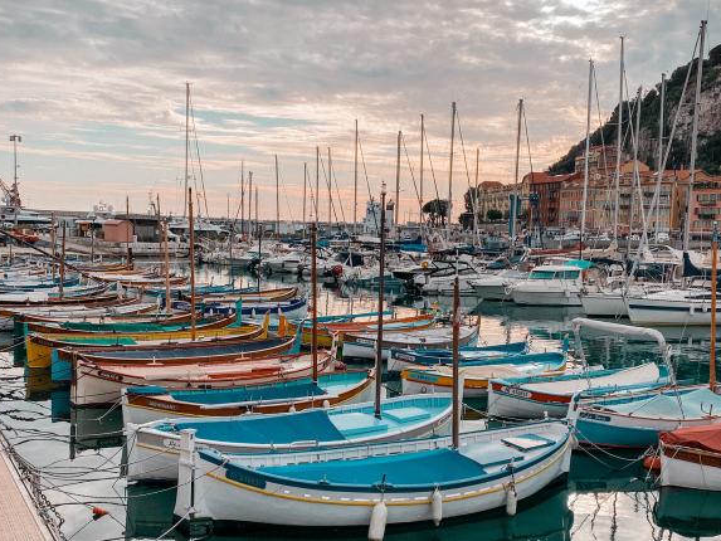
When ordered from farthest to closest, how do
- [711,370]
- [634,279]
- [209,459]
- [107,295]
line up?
[634,279], [107,295], [711,370], [209,459]

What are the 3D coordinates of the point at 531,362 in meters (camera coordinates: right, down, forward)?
(6.67, 3.60, 27.15)

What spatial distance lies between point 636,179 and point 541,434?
4051 centimetres

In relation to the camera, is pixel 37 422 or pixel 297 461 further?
pixel 37 422

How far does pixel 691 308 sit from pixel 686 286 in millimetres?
6094

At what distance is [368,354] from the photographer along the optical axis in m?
31.2

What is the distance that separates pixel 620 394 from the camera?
69.9ft

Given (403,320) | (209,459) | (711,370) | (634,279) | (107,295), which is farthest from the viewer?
(634,279)

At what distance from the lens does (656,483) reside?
58.0 ft

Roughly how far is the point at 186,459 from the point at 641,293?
38.9 meters

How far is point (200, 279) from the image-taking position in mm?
72480

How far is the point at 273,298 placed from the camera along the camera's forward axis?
46528 millimetres

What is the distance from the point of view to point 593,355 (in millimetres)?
36287

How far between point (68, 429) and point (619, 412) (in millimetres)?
16239

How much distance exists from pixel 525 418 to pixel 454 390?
7.29m

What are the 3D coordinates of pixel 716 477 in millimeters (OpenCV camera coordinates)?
(8465, 4922, 16526)

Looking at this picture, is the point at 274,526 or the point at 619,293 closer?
the point at 274,526

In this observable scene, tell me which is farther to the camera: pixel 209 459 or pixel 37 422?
pixel 37 422

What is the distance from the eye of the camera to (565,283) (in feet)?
173

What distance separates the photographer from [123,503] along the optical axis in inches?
622

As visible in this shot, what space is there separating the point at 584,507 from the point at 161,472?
10.0 m

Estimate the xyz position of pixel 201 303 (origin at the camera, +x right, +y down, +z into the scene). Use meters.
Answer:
(-9.42, 1.98, 41.63)

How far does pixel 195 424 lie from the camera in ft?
54.2
